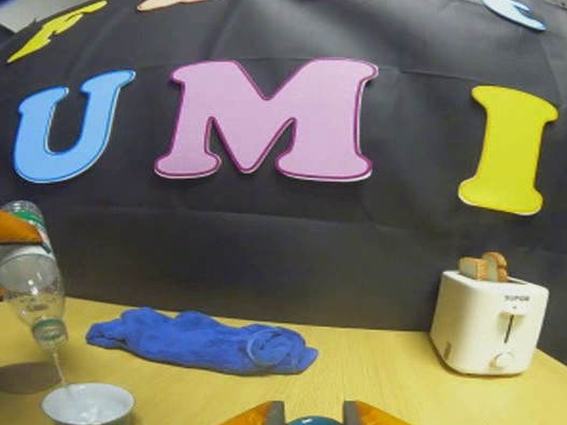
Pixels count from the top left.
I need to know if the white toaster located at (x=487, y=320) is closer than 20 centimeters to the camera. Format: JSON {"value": false}
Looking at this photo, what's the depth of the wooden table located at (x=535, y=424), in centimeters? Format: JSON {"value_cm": 24.0}
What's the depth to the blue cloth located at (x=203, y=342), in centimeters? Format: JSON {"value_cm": 49.9}
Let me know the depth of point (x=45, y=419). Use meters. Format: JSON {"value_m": 0.234}
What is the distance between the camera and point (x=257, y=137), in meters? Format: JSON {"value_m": 0.654}
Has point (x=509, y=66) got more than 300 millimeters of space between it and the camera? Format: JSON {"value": true}
